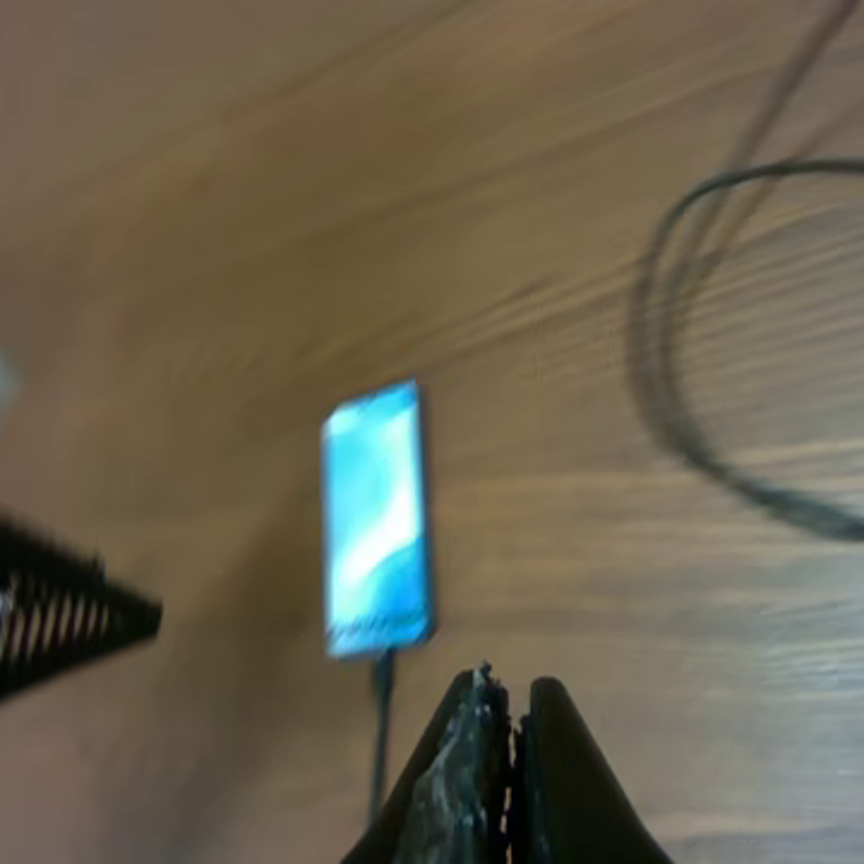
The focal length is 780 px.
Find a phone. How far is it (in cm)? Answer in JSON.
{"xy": [378, 598], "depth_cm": 45.6}
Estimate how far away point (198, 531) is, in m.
0.568
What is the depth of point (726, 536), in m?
0.373
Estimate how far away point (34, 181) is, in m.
0.823
